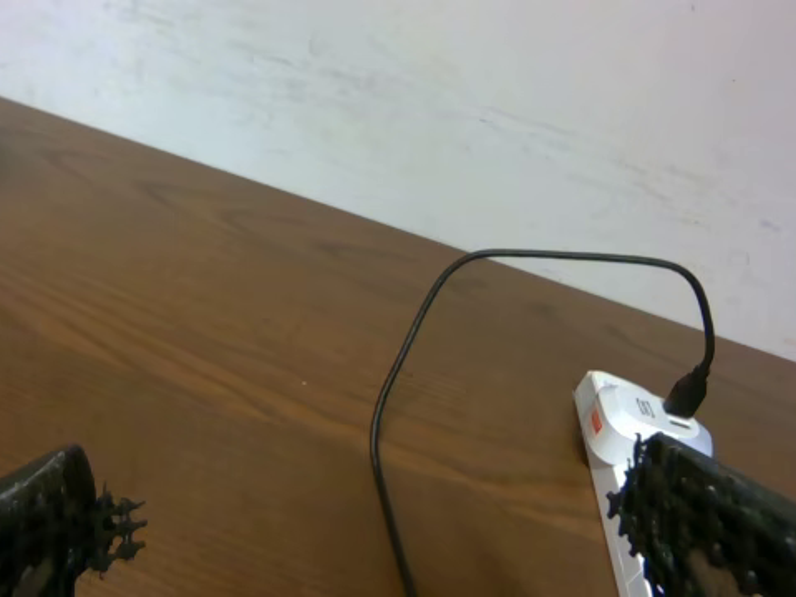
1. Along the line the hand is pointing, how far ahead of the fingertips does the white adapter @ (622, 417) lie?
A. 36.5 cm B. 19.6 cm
B.
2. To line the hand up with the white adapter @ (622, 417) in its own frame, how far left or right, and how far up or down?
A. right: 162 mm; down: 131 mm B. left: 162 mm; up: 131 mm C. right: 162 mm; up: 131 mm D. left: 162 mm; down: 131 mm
A.
